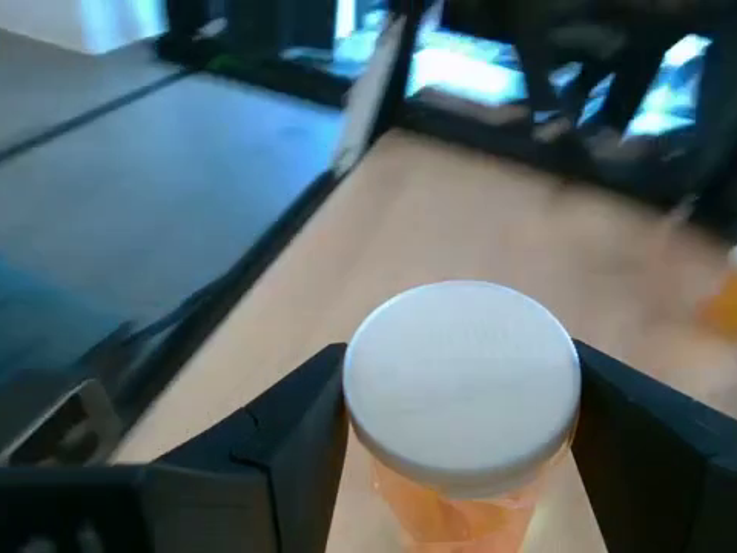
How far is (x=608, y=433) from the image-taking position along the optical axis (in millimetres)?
78

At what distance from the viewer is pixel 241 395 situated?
0.874 ft

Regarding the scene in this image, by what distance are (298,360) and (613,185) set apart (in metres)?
0.376

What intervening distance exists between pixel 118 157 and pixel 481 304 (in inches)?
69.29

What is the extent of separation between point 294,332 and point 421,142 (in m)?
0.293

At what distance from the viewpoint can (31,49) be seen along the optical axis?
244.0 centimetres

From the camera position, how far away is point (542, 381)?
8.7 centimetres

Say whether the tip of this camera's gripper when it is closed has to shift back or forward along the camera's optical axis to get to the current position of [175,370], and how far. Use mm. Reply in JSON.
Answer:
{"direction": "forward", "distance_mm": 165}

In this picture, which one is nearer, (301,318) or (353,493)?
(353,493)

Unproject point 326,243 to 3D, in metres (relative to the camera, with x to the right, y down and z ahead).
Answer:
(-0.030, -0.024, 0.372)

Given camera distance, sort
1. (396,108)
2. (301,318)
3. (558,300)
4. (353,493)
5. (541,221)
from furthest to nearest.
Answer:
(396,108) > (541,221) > (558,300) > (301,318) > (353,493)

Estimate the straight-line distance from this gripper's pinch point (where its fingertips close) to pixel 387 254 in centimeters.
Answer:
26.6

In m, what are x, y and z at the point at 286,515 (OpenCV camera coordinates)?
(-0.011, 0.032, 0.068)

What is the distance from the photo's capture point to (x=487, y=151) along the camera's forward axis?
1.684 ft

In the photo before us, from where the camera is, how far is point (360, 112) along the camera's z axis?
46.0 centimetres

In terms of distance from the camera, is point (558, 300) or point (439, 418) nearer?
point (439, 418)

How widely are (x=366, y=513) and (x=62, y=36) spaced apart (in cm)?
300.1

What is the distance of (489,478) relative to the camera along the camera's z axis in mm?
80

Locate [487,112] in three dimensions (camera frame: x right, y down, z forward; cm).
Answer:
(13.5, -18.5, 55.1)

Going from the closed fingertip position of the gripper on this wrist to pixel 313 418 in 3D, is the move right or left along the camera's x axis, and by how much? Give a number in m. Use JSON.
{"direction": "left", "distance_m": 0.028}

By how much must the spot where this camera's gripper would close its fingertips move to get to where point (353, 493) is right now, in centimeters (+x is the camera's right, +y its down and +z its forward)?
(-2.6, 8.3, 12.5)

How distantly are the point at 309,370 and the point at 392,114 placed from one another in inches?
18.47

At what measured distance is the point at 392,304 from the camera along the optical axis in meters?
0.103

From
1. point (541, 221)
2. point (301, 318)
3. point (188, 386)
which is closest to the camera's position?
point (188, 386)

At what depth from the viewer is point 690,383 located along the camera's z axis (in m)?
0.307

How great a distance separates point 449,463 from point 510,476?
0.43 inches

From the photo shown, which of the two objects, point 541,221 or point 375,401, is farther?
point 541,221
